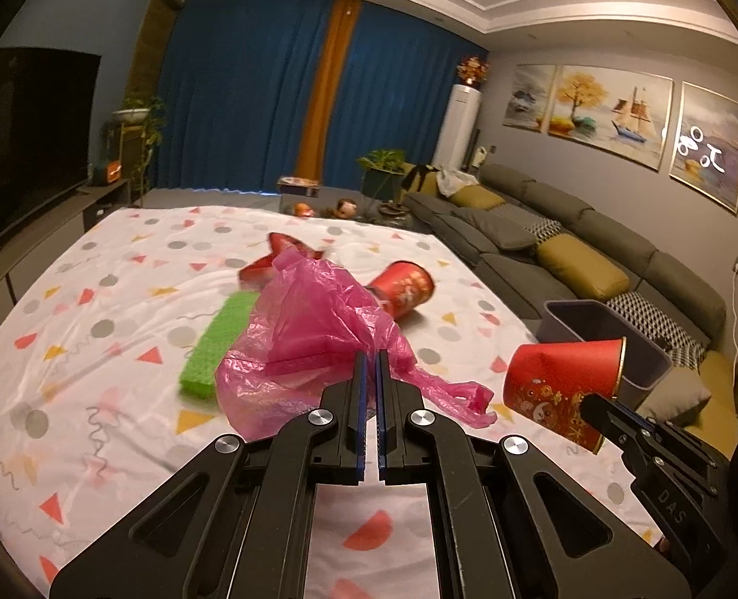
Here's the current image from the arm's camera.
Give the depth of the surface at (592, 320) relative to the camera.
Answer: 491 millimeters
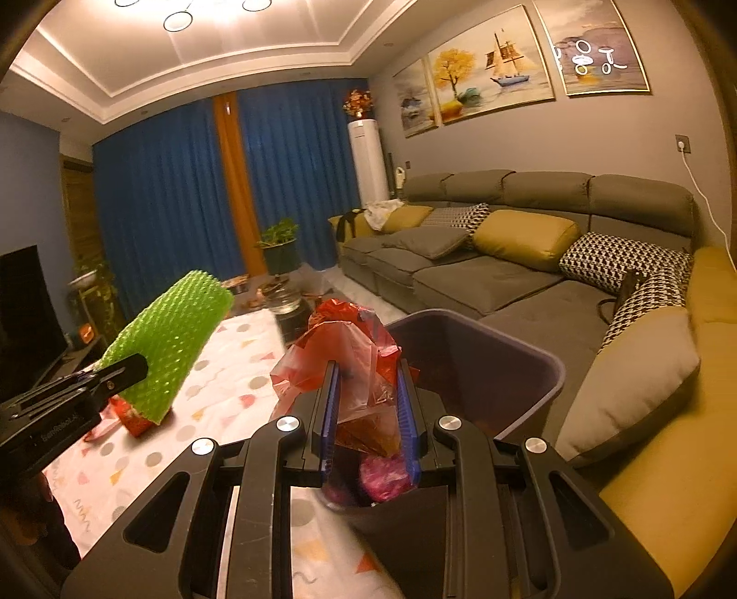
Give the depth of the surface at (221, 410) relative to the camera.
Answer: 339 millimeters
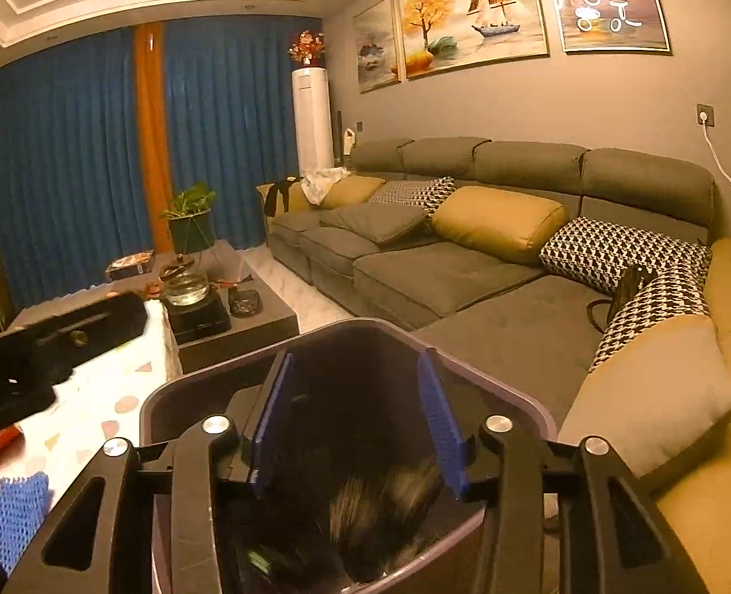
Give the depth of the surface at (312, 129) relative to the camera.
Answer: 2934 millimeters
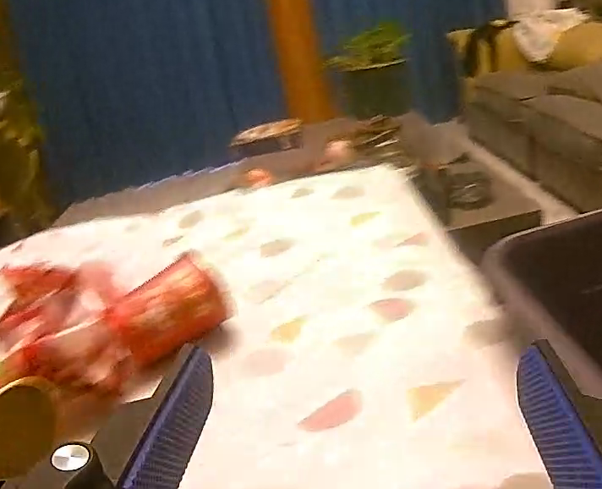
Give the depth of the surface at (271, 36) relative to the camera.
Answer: 3125 millimeters
